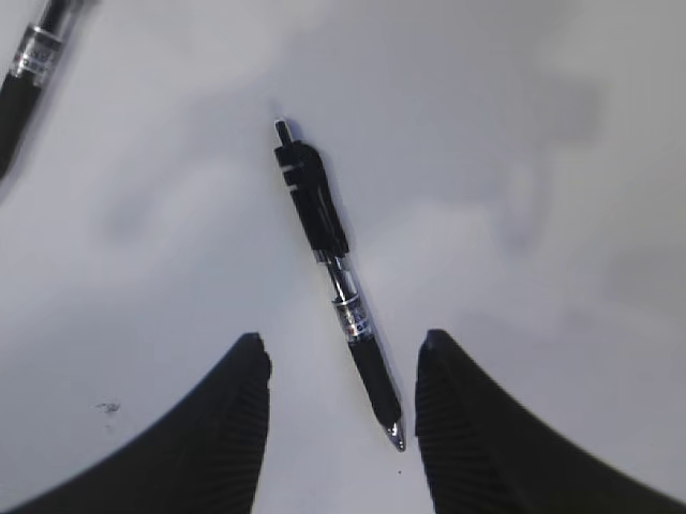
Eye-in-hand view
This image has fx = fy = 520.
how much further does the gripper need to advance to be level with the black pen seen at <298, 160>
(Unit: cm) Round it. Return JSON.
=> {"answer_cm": 10}
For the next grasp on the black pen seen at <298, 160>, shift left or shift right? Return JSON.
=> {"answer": "left"}
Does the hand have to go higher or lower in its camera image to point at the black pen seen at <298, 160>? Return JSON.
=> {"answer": "up"}
